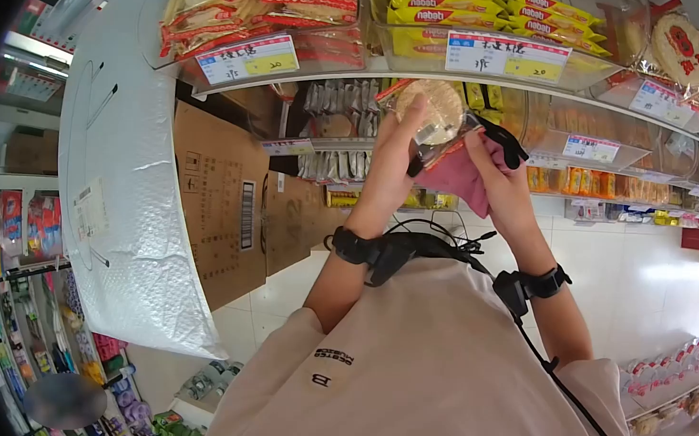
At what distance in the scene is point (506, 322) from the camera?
324 mm

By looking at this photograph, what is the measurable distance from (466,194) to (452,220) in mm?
1191

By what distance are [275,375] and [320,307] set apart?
0.456ft

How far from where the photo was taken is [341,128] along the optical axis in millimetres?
737

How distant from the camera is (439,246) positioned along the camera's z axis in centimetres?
56.8

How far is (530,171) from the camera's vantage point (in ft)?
2.410

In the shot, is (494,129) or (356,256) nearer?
(494,129)

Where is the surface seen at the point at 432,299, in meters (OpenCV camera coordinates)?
(0.114, 0.115, 0.386)

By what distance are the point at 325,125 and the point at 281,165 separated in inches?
5.89

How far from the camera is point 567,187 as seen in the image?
0.680 m

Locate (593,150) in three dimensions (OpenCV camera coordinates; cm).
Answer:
(36.6, -11.2, 32.6)

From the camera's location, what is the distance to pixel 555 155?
0.428 m

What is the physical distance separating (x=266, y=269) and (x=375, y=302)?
1.162 feet

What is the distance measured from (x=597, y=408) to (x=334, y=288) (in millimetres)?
353

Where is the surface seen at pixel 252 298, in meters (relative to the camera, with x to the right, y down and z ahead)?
(-0.631, 0.496, 1.744)

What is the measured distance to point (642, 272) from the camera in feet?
3.789

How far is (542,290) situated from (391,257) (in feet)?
0.662

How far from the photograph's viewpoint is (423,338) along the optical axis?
30.0 centimetres

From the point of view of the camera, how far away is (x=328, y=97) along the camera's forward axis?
29.11 inches
